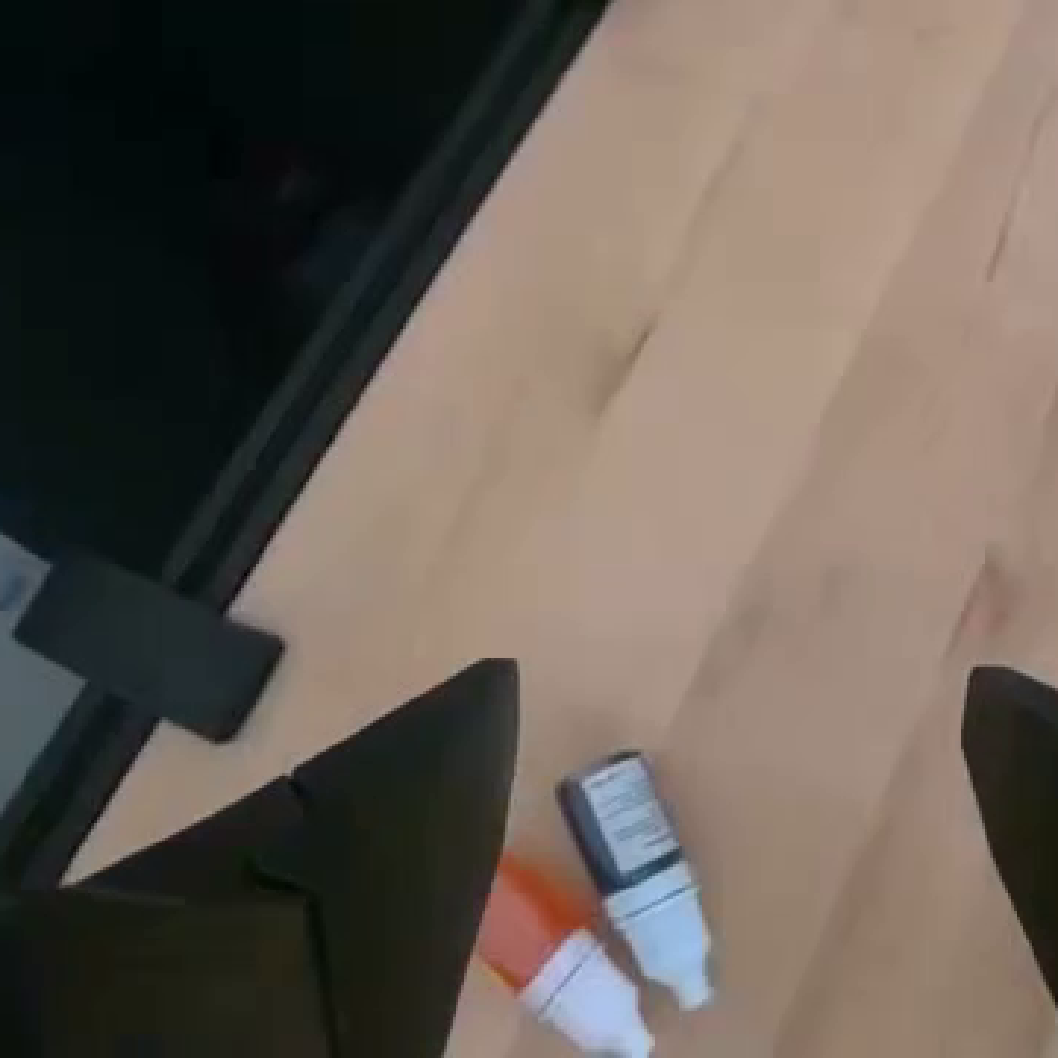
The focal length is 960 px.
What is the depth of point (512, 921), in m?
0.180
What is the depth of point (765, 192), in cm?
24.0
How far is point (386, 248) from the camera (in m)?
0.244
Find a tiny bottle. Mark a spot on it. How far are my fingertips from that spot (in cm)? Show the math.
Where the fingertips would meet: at (763, 697), depth ~ 10.9 cm
Tiny bottle: at (609, 806), depth ~ 18.5 cm
Forward = object depth - fingertip depth = 18.5 - 10.9 = 7.6 cm
Right of the fingertips ~ -2.2 cm
Down from the fingertips ~ 3.4 cm
Total distance = sqrt(forward**2 + right**2 + down**2) = sqrt(7.6**2 + (-2.2)**2 + 3.4**2) = 8.6 cm
